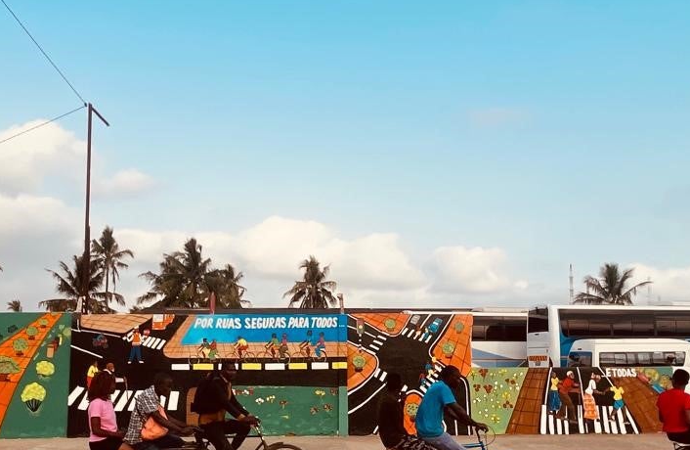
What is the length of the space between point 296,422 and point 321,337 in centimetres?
171

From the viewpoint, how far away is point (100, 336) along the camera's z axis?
16.8 metres

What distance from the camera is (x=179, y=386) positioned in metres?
16.7

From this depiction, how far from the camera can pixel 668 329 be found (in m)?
30.7

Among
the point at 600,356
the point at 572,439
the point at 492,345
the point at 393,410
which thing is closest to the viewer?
the point at 393,410

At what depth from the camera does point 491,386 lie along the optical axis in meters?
17.2

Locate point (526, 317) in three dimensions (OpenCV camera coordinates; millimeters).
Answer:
(7672, 3922, 36273)

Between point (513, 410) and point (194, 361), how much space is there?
648 centimetres

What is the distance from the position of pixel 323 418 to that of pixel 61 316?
5.57m

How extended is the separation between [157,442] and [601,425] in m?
11.4

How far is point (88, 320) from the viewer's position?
664 inches

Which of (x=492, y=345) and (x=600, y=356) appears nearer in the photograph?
(x=600, y=356)

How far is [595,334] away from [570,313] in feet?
3.80

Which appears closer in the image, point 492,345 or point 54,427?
point 54,427

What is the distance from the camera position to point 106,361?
16.8 m

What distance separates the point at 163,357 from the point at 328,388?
3297 mm

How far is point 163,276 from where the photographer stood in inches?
2456

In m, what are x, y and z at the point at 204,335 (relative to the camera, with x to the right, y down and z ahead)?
(-2.76, 2.17, 16.85)

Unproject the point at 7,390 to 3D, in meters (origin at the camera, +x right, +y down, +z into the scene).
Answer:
(-6.54, 3.21, 16.50)

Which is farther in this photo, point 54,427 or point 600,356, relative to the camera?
point 600,356

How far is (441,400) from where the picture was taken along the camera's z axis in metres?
8.45

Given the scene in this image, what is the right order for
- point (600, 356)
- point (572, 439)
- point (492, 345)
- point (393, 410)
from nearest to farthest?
point (393, 410)
point (572, 439)
point (600, 356)
point (492, 345)

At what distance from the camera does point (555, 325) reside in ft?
101
